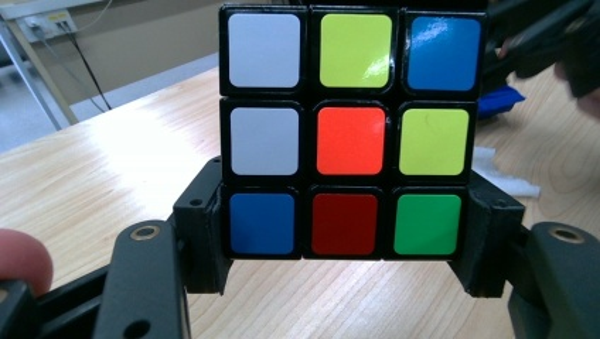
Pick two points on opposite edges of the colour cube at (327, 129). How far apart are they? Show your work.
Physical size: about 6.2 cm
Endpoints: (221, 129), (473, 129)
Size in the image = 473 - 221 = 252 px
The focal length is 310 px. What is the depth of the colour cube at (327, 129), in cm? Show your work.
Distance from the camera = focal length * physical size / size in the image = 310 * 6.2 / 252 = 7.6 cm
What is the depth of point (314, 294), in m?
0.178
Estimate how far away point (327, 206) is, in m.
0.078
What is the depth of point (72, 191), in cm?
28.2
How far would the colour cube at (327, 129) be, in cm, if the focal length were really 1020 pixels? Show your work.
Distance from the camera = focal length * physical size / size in the image = 1020 * 6.2 / 252 = 25.1 cm
